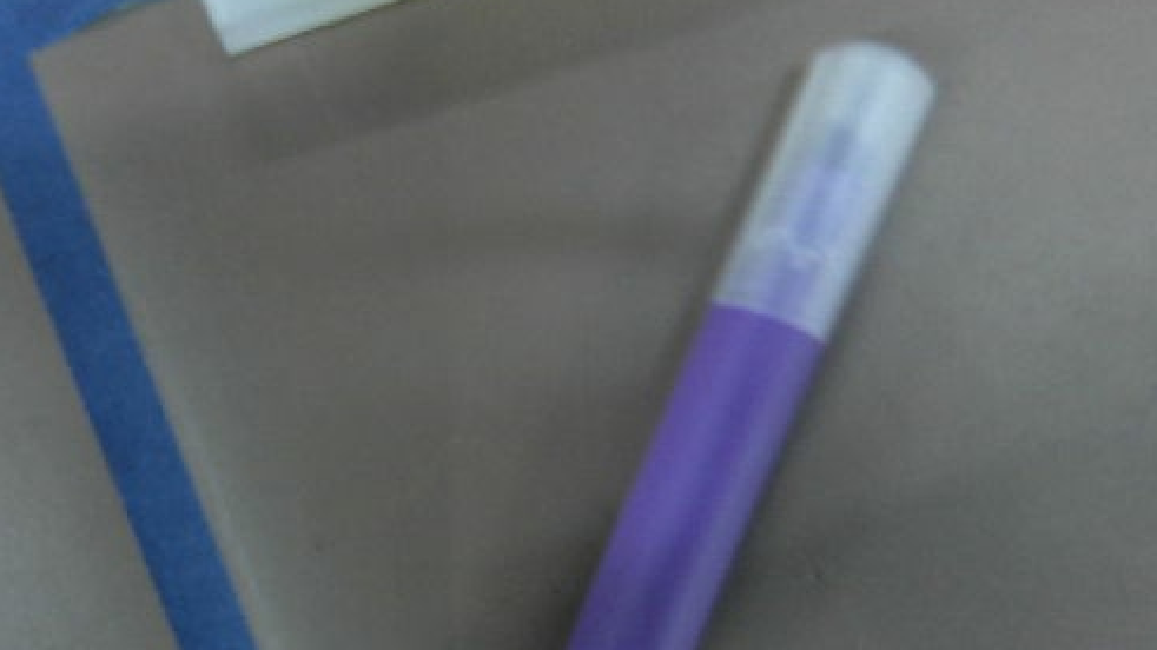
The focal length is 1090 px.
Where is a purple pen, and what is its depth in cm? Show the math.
Pixel: (858, 114)
Edges: (626, 503), (737, 549)
Apparent span = √((737 - 626)² + (549 - 503)²) = 120 px
Physical span ≈ 1.6 cm
Depth = focal length · physical span / apparent span = 1090 · 1.6 / 120 = 14.5 cm
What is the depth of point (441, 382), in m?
0.148
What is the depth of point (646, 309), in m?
0.148
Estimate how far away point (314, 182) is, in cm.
14.6
